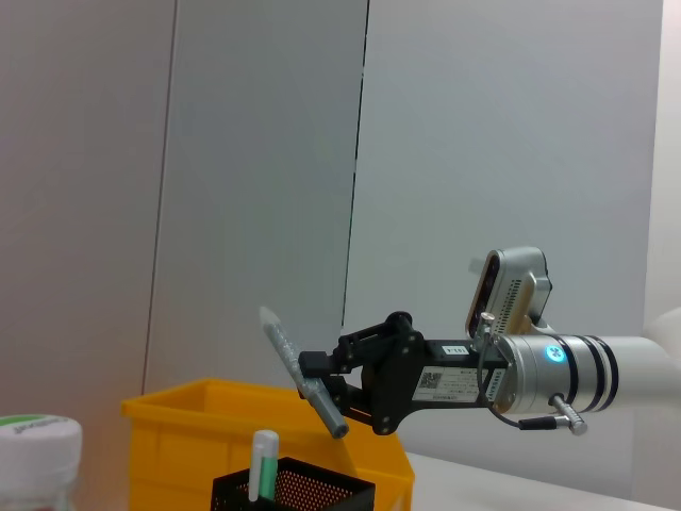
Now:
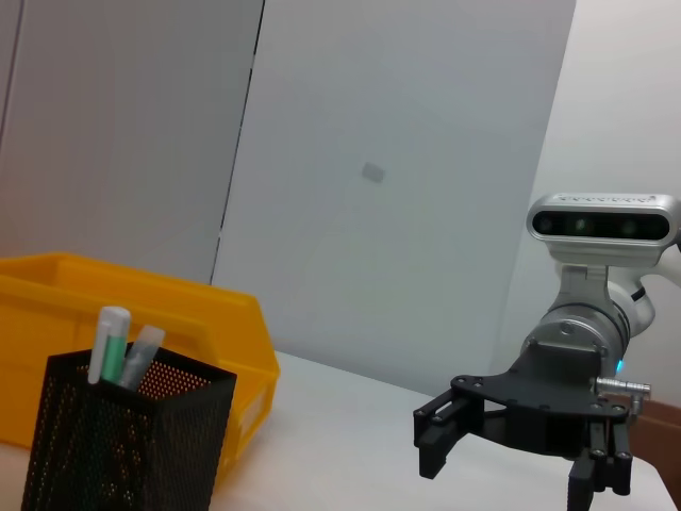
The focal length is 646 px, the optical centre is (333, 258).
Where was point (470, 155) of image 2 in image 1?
[578, 240]
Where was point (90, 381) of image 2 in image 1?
[251, 499]
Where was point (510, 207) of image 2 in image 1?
[628, 286]
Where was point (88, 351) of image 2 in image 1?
[246, 472]
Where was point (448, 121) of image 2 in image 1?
[550, 211]
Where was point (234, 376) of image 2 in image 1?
[373, 485]
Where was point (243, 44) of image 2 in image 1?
[346, 168]
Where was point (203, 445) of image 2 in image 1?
out of view
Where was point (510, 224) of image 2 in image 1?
[631, 303]
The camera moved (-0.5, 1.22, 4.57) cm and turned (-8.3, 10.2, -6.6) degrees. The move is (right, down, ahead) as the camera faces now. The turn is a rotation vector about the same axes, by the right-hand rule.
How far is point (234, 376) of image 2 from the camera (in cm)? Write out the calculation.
Same point in image 1: (373, 485)
Lens distortion: small
With the camera's turn undone = (373, 485) rotated by (8.3, -10.2, 6.6) degrees = (238, 382)
Disparity in y = 382 - 376 = 6 px, too small to triangulate
Depth ~ 36.6 cm
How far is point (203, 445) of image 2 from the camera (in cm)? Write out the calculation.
Same point in image 1: out of view, so can't triangulate
Depth ~ 35.4 cm
